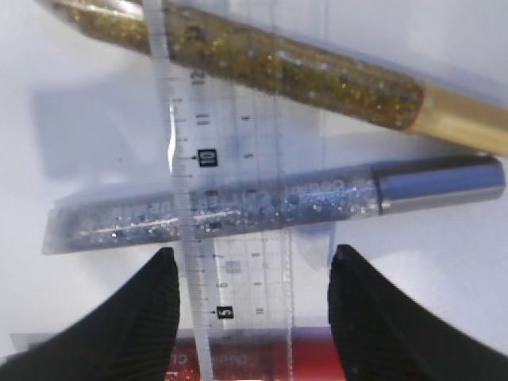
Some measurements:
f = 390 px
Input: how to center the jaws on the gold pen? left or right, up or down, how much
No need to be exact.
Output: 5 millimetres to the left, 62 millimetres up
